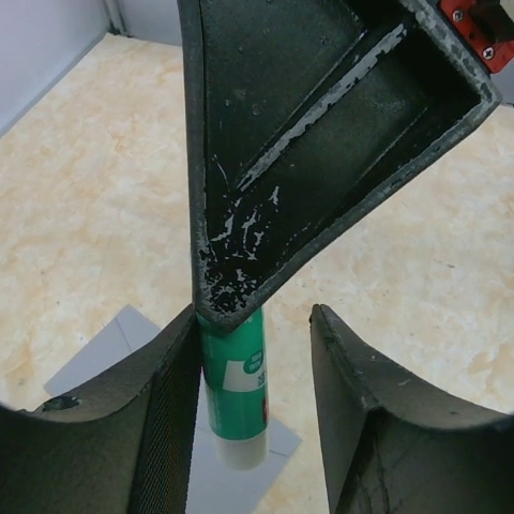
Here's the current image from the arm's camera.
> How far off is the green glue stick from whoever took this picture, in mm? No need to be exact. Say it as you would aloud.
one hundred twenty-four millimetres
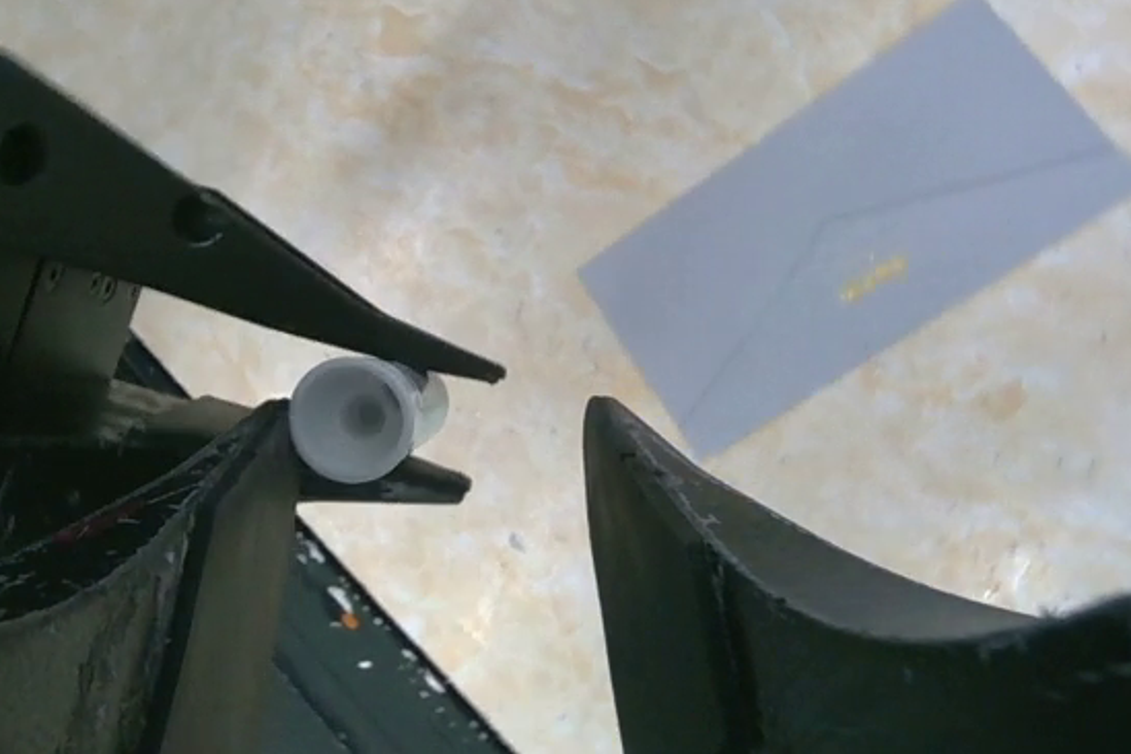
> How far off is the grey envelope from whoever took this picture, in mm? No need to be exact. Say it as you would aloud.
three hundred ninety-seven millimetres
